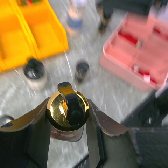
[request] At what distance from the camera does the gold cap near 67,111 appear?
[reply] 101 mm.
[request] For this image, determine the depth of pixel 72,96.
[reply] 100 mm.
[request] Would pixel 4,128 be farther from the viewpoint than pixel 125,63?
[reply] No.
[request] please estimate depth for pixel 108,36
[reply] 607 mm.
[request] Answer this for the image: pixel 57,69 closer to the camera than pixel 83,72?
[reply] No.
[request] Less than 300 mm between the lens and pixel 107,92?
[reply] No.
